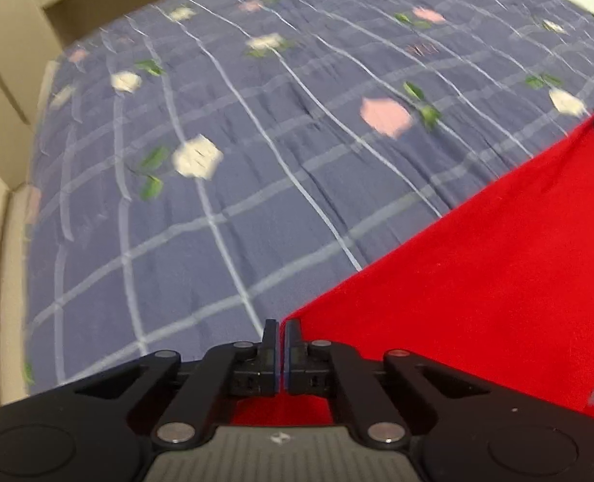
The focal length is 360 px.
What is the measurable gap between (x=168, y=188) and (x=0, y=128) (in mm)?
1372

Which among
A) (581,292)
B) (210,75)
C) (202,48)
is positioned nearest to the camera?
(581,292)

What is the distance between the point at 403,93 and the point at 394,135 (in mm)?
66

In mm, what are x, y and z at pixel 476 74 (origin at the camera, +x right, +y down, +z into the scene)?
(196, -179, 324)

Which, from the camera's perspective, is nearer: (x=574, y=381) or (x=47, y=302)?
(x=574, y=381)

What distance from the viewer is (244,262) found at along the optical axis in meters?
0.224

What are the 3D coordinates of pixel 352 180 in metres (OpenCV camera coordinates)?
(0.039, -0.043, 0.250)

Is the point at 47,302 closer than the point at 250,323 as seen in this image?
No

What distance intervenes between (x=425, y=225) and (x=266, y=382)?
6.25 inches

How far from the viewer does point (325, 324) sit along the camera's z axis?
0.603ft

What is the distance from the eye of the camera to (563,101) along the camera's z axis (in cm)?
28.3

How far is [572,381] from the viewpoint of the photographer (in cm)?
14.1

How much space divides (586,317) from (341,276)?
156 millimetres

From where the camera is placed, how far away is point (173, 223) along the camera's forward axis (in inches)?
9.90

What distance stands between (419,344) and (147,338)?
0.155m

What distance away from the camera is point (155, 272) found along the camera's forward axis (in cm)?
22.6

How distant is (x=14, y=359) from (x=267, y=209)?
1.050 m

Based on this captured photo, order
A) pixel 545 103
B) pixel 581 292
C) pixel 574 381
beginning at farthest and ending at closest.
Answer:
pixel 545 103 > pixel 581 292 > pixel 574 381

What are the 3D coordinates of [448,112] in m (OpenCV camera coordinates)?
(0.135, -0.114, 0.284)

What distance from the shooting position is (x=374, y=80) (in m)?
0.324

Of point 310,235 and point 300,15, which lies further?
point 300,15

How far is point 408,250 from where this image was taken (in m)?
0.206

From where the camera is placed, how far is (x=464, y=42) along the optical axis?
0.372 metres
